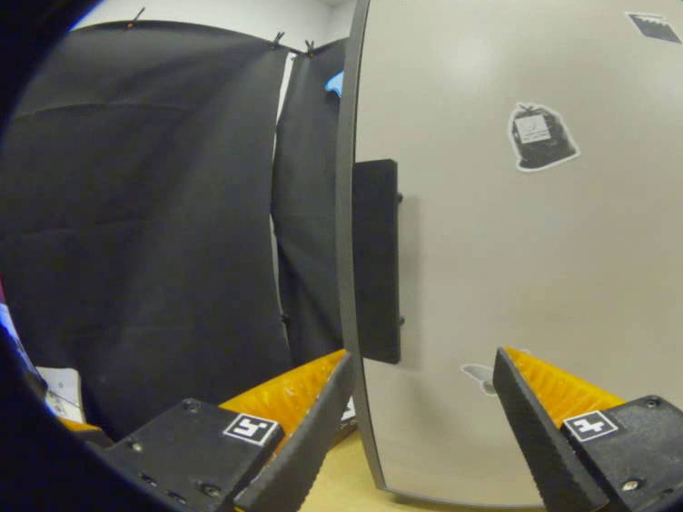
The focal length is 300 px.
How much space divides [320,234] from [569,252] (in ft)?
2.628

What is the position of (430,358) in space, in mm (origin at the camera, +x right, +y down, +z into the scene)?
(64, 90, 204)

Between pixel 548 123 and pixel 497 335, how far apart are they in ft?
0.545

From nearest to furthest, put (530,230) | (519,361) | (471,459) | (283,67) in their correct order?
(519,361) < (530,230) < (471,459) < (283,67)

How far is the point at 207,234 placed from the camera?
0.787 meters

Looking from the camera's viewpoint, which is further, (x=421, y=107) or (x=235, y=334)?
(x=235, y=334)

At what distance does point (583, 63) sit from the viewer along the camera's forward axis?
0.100m

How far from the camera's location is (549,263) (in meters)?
0.144

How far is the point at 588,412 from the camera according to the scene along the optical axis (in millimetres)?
57

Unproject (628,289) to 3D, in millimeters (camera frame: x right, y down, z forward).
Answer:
(170, 27, 111)

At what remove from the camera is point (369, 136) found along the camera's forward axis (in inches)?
8.27

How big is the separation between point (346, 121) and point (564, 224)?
0.625ft

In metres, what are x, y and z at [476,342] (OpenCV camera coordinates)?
(0.091, 0.071, 0.180)

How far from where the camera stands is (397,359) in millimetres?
174

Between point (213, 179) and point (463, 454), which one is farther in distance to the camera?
point (213, 179)

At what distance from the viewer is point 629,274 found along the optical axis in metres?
0.110

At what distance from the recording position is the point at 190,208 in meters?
0.779

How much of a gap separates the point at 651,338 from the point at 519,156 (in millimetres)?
170

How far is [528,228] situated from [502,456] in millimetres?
234

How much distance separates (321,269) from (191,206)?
46.3cm

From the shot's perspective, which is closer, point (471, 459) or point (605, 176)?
point (605, 176)

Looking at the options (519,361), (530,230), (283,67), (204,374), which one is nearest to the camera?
(519,361)

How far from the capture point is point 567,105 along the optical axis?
0.118 m
